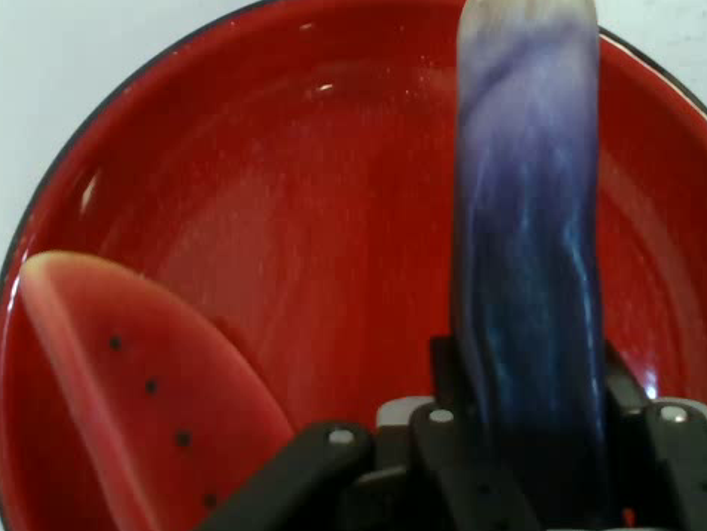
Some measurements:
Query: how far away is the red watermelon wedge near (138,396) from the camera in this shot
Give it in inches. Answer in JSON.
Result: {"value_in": 9.3}
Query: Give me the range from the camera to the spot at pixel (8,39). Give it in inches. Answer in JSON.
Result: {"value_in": 13.1}
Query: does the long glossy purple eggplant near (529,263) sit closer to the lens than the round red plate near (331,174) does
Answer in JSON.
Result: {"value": true}
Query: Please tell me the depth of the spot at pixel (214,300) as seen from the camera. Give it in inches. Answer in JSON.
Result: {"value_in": 12.0}
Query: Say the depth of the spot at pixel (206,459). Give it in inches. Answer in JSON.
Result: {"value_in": 9.6}
